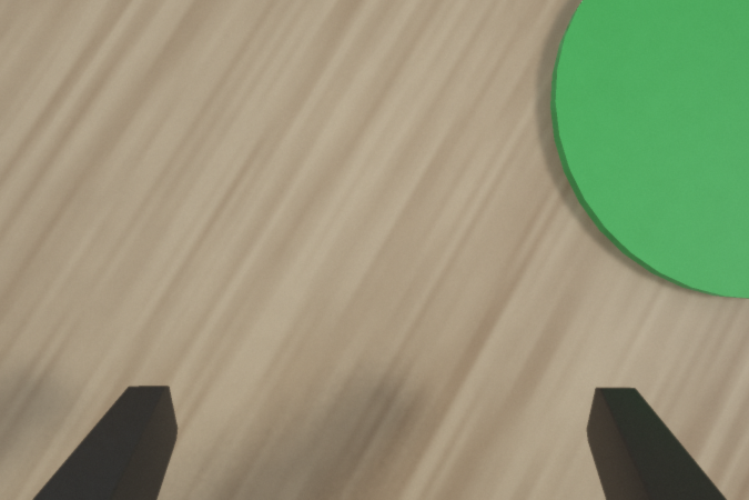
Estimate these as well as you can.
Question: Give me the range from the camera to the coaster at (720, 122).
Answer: About 148 mm

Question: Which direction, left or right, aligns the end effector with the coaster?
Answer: Right

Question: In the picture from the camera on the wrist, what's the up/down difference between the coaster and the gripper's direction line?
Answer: Up: 28 mm

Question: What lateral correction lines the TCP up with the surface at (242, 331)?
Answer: Left: 31 mm

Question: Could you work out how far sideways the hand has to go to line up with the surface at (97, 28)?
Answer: Left: 64 mm

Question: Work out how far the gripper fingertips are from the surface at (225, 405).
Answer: About 47 mm

